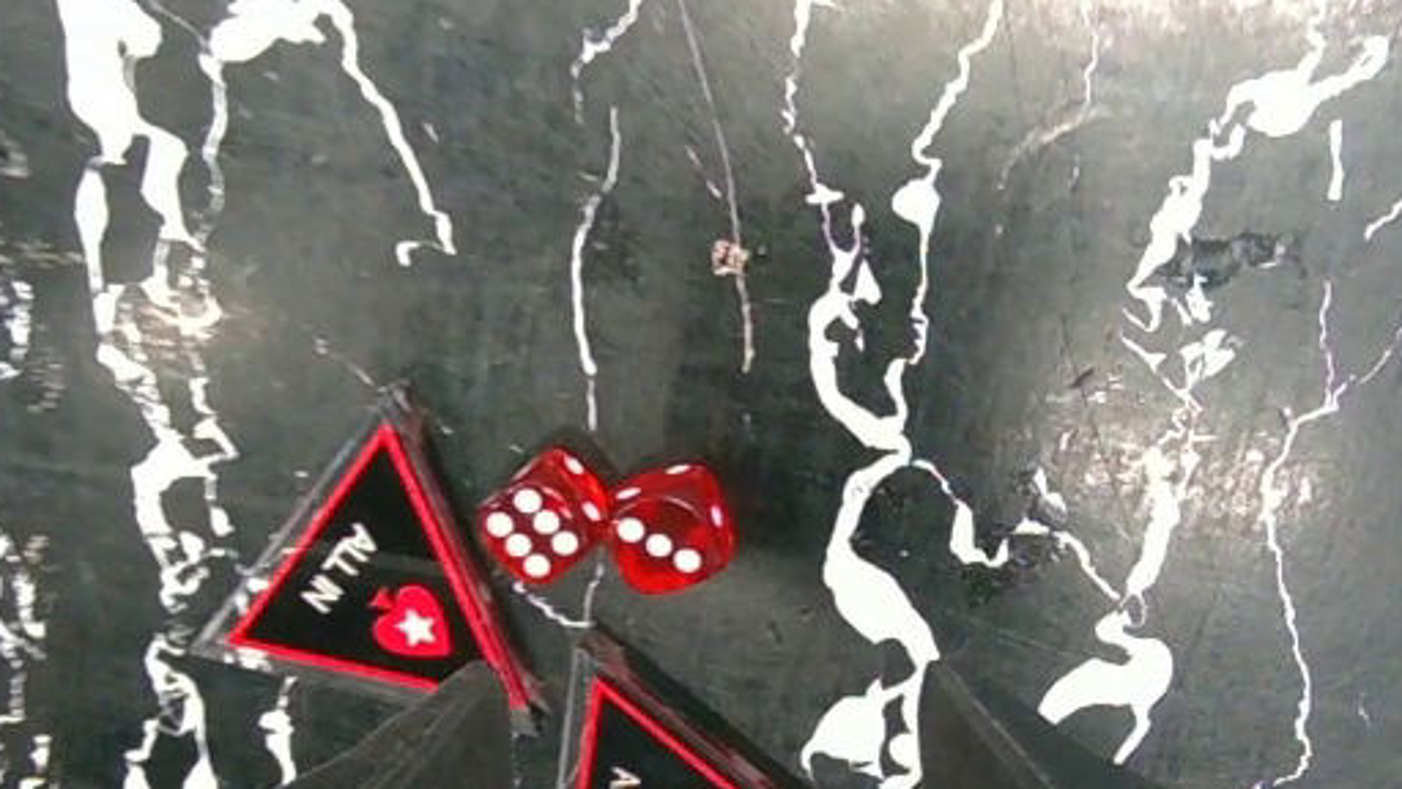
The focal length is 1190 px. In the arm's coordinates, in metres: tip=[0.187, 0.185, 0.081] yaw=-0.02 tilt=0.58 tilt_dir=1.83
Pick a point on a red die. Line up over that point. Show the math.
Red die: pixel (546, 510)
Going straight down, the gripper lands at: (740, 526)
Error right in the image ≈ -0.032 m
Error up in the image ≈ 0.004 m
Image right, in the arm's axes = (cos(yaw), sin(yaw)) = (cos(-0.02), sin(-0.02)) = (1.000, -0.020)
Image up, in the arm's axes = (-sin(yaw), cos(yaw)) = (0.020, 1.000)
Move = error right * image right + error up * image up = -0.032 * (1.000, -0.020) + 0.004 * (0.020, 1.000) = (-0.032, 0.005) m
Target = tip + move = (0.187, 0.185) + (-0.032, 0.005) = (0.155, 0.190) m
Length of the move = sqrt((-0.032)^2 + 0.005^2) = 0.032 m
Lined up already (within 0.02 m)? 0.032 >= 0.02, so no
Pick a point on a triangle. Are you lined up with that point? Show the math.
Triangle: pixel (362, 612)
Going straight down, the gripper lands at: (740, 526)
Error right in the image ≈ -0.073 m
Error up in the image ≈ -0.020 m
Image right, in the arm's axes = (cos(yaw), sin(yaw)) = (cos(-0.02), sin(-0.02)) = (1.000, -0.020)
Image up, in the arm's axes = (-sin(yaw), cos(yaw)) = (0.020, 1.000)
Move = error right * image right + error up * image up = -0.073 * (1.000, -0.020) + (-0.020) * (0.020, 1.000) = (-0.073, -0.019) m
Target = tip + move = (0.187, 0.185) + (-0.073, -0.019) = (0.114, 0.166) m
Length of the move = sqrt((-0.073)^2 + (-0.019)^2) = 0.075 m
Lined up (within 0.02 m)? 0.075 >= 0.02, so no
